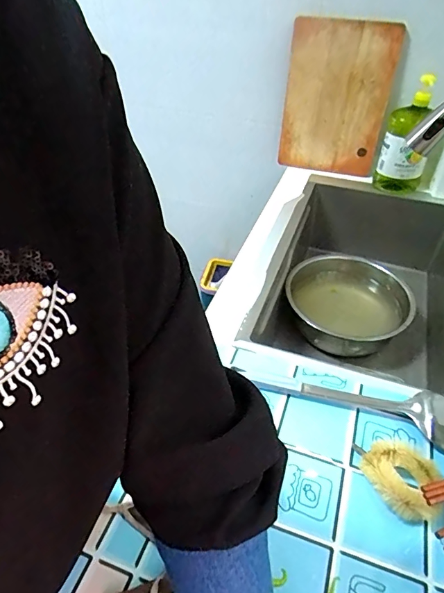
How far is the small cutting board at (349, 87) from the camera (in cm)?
106.7
